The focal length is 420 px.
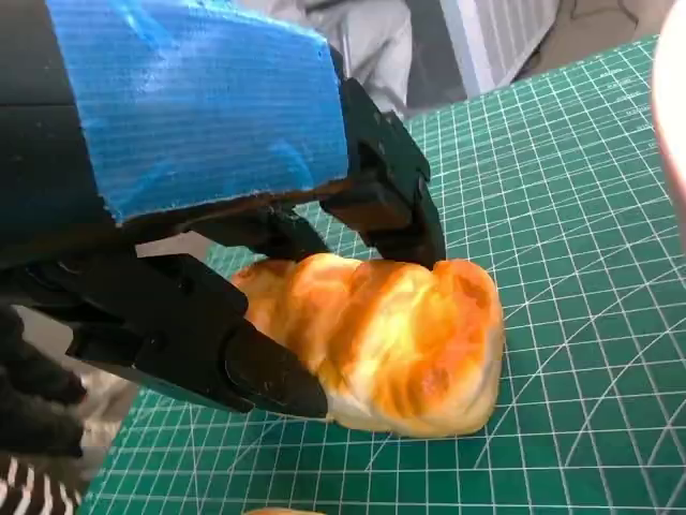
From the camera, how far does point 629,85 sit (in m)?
0.219

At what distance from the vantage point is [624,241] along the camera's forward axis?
0.158 metres

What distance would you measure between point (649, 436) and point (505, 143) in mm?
164

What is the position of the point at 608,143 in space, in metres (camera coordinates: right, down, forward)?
(0.127, -0.056, 0.198)

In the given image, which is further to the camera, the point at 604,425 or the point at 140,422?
the point at 140,422

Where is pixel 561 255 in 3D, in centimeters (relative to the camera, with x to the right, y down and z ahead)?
(8.8, -0.2, 16.7)

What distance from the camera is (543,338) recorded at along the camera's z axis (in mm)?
147

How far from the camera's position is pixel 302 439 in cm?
16.2

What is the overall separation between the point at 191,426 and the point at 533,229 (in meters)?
0.177

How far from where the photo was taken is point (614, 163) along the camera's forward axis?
0.187m

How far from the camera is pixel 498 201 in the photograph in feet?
0.668

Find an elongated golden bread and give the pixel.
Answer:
(397, 343)

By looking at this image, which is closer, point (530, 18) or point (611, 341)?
point (611, 341)

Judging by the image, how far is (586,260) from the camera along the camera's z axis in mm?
160

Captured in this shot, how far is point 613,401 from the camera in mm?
124

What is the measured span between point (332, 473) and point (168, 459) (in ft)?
0.272

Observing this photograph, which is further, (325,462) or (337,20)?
(337,20)
